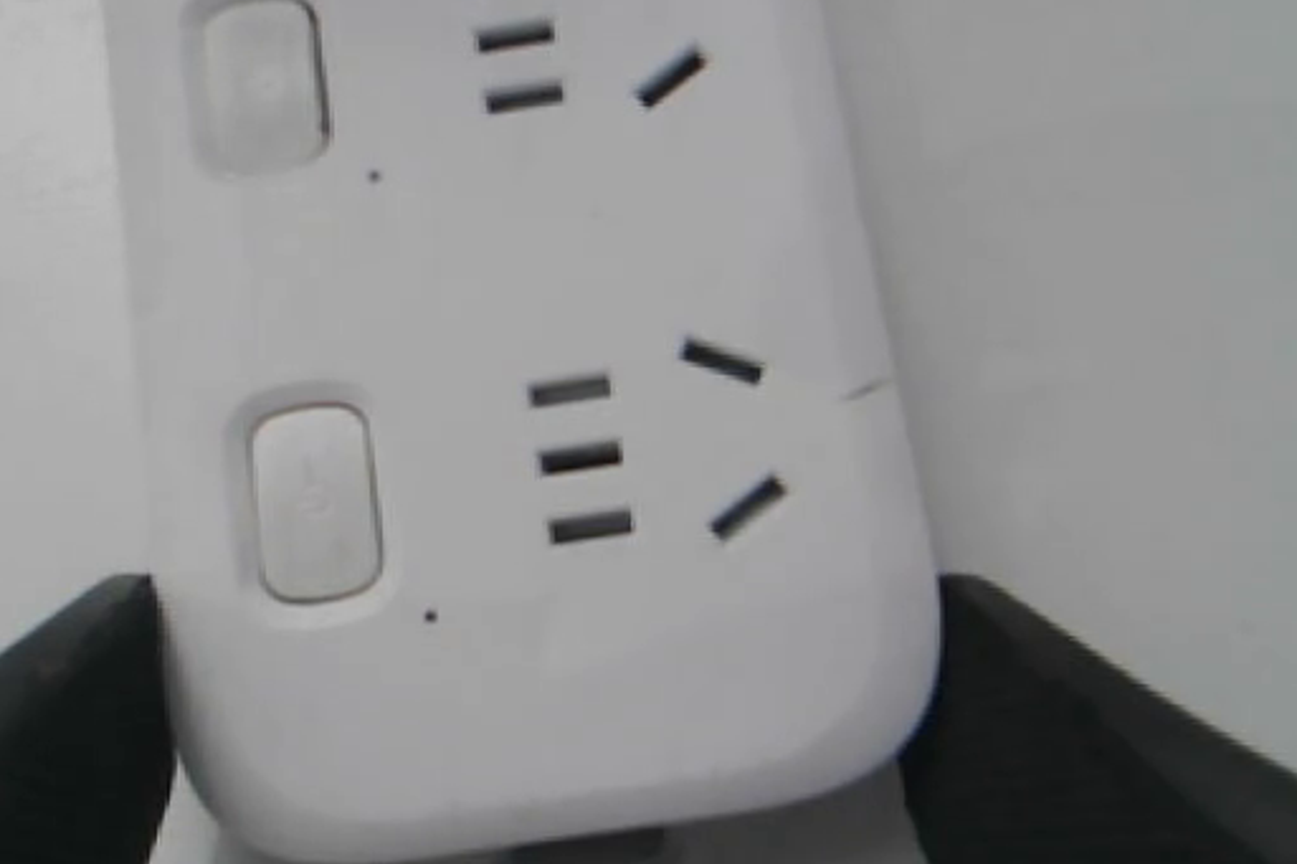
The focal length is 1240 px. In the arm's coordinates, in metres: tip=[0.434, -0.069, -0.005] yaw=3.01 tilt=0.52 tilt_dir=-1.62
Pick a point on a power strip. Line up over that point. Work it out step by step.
Power strip: pixel (518, 667)
Where the gripper would land: (554, 717)
Offset right in the image ≈ -0.003 m
Offset up in the image ≈ 0.006 m
Image right, in the arm's axes = (cos(yaw), sin(yaw)) = (cos(3.01), sin(3.01)) = (-0.991, 0.131)
Image up, in the arm's axes = (-sin(yaw), cos(yaw)) = (-0.131, -0.991)
Move = offset right × image right + offset up × image up = -0.003 × (-0.991, 0.131) + 0.006 × (-0.131, -0.991) = (0.002, -0.006) m
New position = tip + move = (0.434, -0.069) + (0.002, -0.006) = (0.436, -0.075) m
Distance to move = √(0.002² + (-0.006)²) = 0.006 m
Lined up to begin with (within 0.02 m)? 0.006 < 0.02, so yes
